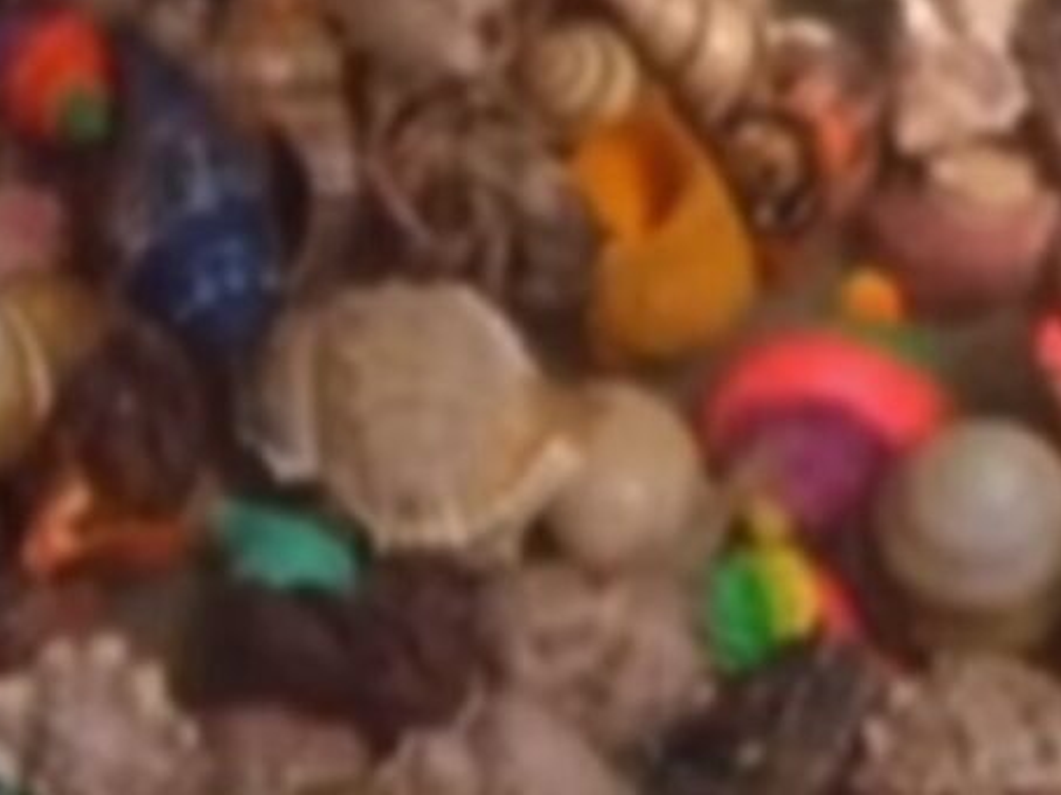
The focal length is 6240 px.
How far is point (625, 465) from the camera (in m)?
0.89
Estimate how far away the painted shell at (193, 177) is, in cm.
90.6
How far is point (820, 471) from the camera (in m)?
0.90
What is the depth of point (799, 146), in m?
0.92
